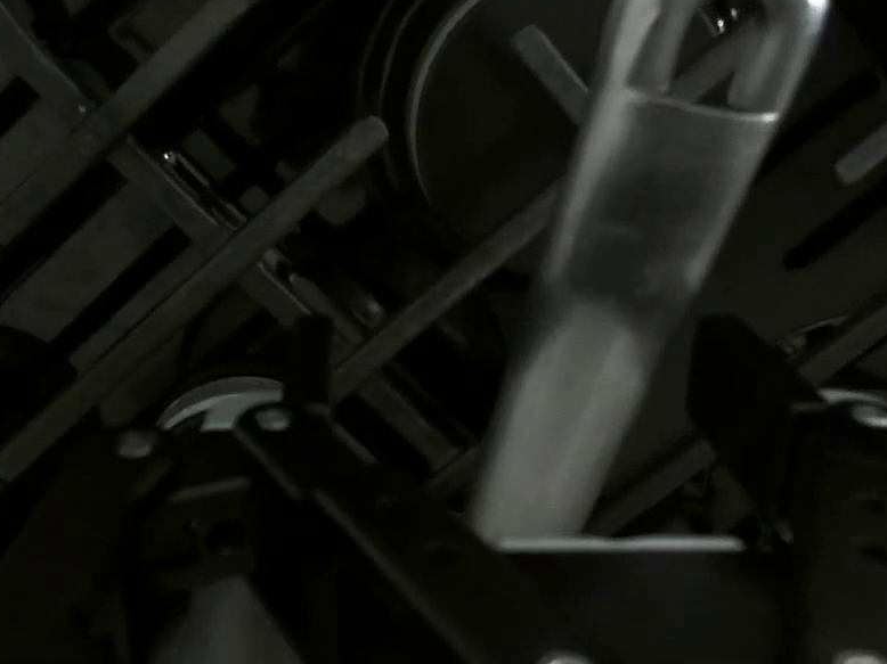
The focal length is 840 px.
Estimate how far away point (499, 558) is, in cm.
8.5
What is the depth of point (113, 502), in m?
0.10
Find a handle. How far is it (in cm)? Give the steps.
Position in the image: (652, 207)
Endpoints: (560, 195), (709, 267)
Apparent size = √((709 − 560)² + (267 − 195)²) = 165 px
True size ≈ 2.7 cm
Distance from the camera = focal length × true size ÷ apparent size = 840 × 2.7 ÷ 165 = 13.7 cm
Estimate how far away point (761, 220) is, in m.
0.29
